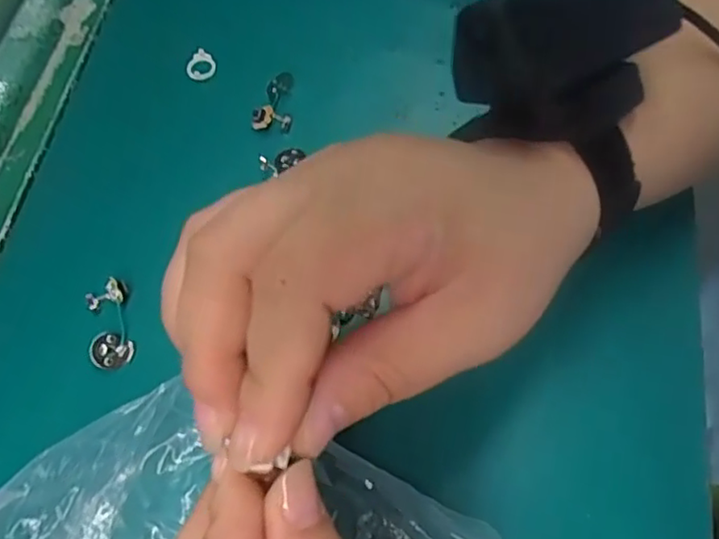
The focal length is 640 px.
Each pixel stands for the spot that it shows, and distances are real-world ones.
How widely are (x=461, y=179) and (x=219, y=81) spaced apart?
0.678 ft

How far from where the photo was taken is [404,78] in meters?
0.326

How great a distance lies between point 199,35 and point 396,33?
0.103m

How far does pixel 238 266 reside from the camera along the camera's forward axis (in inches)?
5.87

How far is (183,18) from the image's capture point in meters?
0.337

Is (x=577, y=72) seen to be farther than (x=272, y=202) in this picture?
Yes

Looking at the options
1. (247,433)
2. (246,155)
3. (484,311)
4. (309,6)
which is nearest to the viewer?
(247,433)

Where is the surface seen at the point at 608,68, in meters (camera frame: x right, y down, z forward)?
(0.072, -0.058, 0.184)

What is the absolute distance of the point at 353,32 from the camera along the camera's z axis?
1.107 ft

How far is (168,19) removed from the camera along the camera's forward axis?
1.106 feet

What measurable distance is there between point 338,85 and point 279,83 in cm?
3.1

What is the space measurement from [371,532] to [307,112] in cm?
19.5

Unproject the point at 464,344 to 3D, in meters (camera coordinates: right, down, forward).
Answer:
(0.027, 0.020, 0.166)

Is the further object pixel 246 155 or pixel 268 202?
pixel 246 155

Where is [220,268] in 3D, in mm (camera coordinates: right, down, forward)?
(-33, 0, 149)

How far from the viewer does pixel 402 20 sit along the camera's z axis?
34.1 centimetres

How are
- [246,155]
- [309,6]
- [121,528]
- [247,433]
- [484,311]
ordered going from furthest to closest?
[309,6], [246,155], [121,528], [484,311], [247,433]

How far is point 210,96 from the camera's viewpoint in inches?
12.74

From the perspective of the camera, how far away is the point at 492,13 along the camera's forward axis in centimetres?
17.0

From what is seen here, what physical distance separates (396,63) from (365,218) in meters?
0.214

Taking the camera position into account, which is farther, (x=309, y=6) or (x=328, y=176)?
(x=309, y=6)

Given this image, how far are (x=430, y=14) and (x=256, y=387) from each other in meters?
0.262

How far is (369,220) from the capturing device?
0.140 metres
